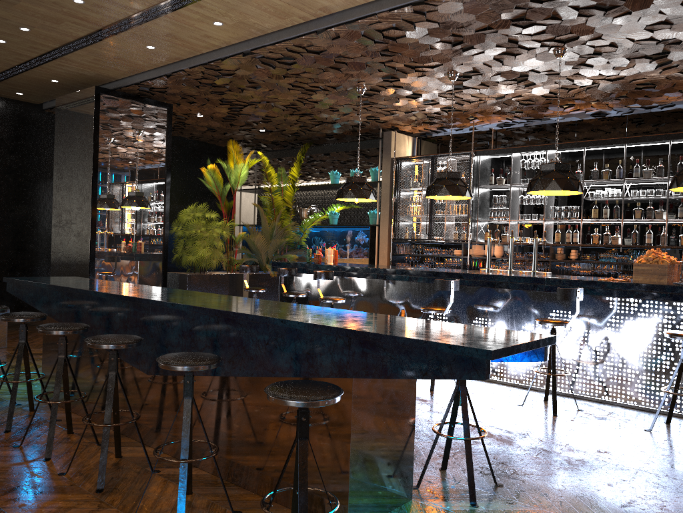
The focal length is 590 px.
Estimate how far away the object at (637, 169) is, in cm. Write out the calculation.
Opposite edges: (637, 158), (637, 178)
True size ≈ 27.9 cm
Apparent size = 178 - 158 = 20 px
Depth = focal length * true size / apparent size = 590 * 27.9 / 20 = 823.0 cm
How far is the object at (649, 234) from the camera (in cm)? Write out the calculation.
Opposite edges: (649, 224), (649, 245)
True size ≈ 29.5 cm
Apparent size = 245 - 224 = 21 px
Depth = focal length * true size / apparent size = 590 * 29.5 / 21 = 828.8 cm
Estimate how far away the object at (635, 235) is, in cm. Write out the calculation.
Opposite edges: (635, 224), (635, 245)
True size ≈ 29.7 cm
Apparent size = 245 - 224 = 21 px
Depth = focal length * true size / apparent size = 590 * 29.7 / 21 = 834.4 cm
